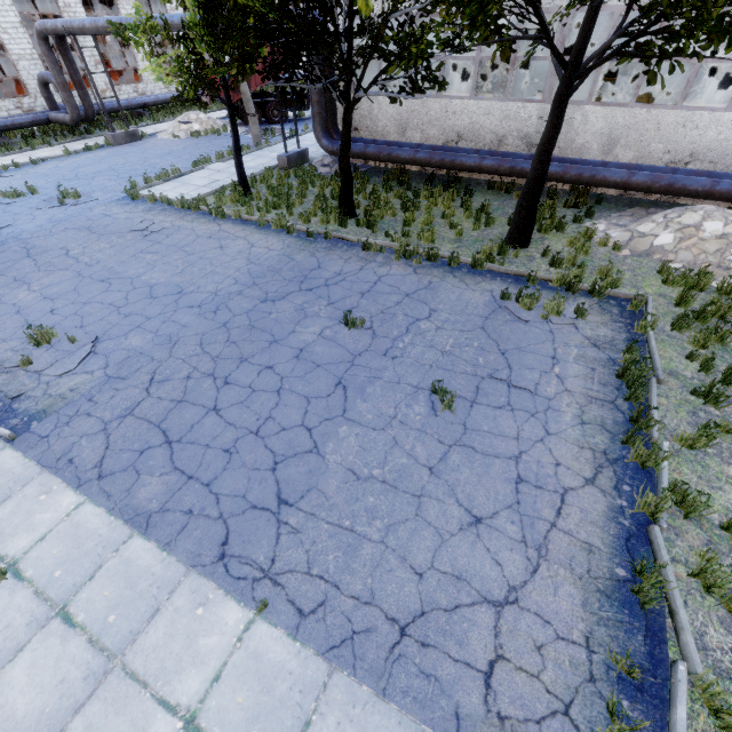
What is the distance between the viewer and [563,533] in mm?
4645

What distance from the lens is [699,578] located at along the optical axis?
4207mm

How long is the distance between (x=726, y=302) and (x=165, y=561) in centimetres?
1209

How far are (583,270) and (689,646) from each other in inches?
301

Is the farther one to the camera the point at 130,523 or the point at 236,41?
the point at 236,41

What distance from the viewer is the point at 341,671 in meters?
3.68

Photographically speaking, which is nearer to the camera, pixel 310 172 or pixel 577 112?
pixel 577 112

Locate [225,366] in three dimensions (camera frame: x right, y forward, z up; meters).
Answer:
(-2.71, 7.07, -0.01)

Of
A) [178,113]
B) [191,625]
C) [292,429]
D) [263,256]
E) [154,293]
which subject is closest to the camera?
[191,625]

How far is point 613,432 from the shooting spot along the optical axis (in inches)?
228

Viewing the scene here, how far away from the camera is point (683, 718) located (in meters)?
3.29

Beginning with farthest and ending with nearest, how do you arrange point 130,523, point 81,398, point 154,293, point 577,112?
point 577,112
point 154,293
point 81,398
point 130,523

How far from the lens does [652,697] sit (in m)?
3.50

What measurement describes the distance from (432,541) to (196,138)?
86.9 feet

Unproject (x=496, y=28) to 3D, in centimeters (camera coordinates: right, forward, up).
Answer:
(277, 773, 714)

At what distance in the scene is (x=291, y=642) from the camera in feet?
12.7

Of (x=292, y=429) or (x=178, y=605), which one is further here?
(x=292, y=429)

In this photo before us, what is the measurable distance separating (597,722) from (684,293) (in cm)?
834

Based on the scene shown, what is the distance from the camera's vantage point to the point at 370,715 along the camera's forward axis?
11.3ft

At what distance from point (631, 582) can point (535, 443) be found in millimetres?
1992

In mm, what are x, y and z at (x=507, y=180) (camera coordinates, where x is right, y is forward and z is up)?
(5864, 15195, 7716)

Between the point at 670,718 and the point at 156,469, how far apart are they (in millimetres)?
6489

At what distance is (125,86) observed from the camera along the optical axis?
2958 cm
